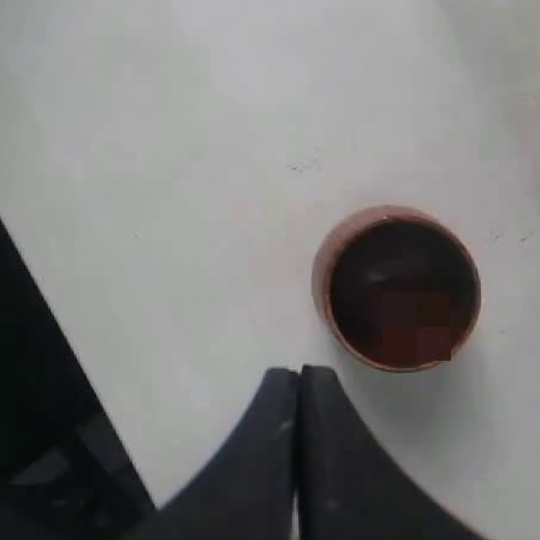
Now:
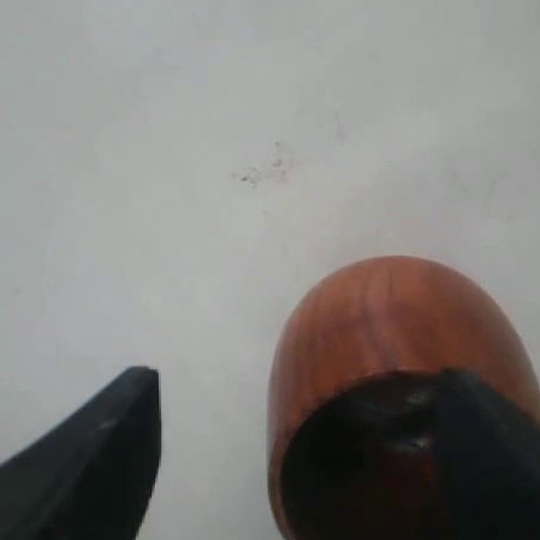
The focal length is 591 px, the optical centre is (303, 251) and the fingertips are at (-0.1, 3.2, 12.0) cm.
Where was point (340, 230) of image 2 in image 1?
[352, 201]
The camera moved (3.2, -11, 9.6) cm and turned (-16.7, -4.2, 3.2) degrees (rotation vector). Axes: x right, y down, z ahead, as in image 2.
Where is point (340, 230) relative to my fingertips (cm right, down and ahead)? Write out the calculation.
Same point in image 1: (352, 201)
Lens distortion: small
Corrected for the turn = (352, 201) rotated by (16.7, 4.2, -3.2) degrees = (393, 12)
Shift in y = 12 - 230 = -218 px
Pixels from centre = 12 - 251 = -239 px
Depth = (focal length * move down - pixels from centre * move ahead) / shift = (591 * (-11) - (-239) * 9.6) / (-218) = (-6501 - (-2294.4)) / (-218) = -4206.6 / (-218) = 19.3 cm
Right of the camera = (x - centre x) * depth / focal length = (340 - 303) * 19.3 / 591 = 1.2 cm
Down from the camera = (y - centre y) * depth / focal length = (230 - 251) * 19.3 / 591 = -0.7 cm
Offset = (right, down, depth) - fingertips = (1.2, -0.7, 19.3) - (-0.1, 3.2, 12.0) = (1.3, -3.9, 7.3) cm
Between the fingers? no
